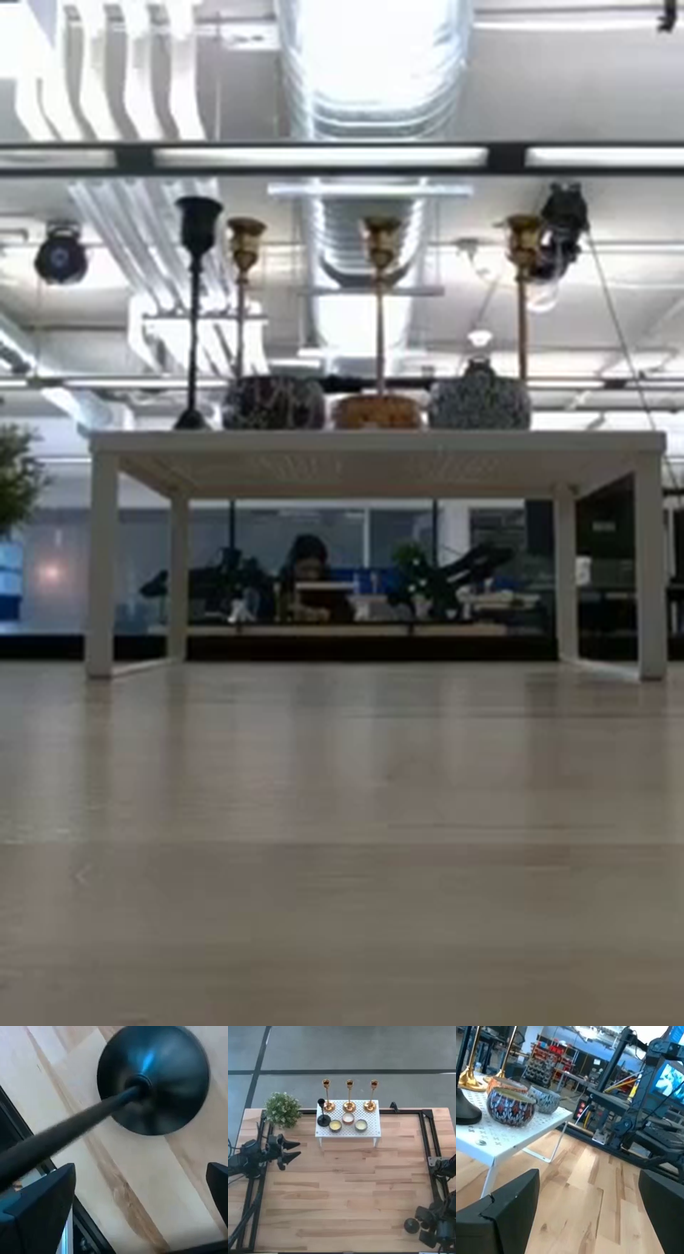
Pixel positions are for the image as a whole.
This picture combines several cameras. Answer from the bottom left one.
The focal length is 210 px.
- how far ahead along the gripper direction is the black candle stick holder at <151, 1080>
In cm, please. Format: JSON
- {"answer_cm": 2.7}
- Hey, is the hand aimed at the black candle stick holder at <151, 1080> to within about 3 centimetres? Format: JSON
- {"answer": false}
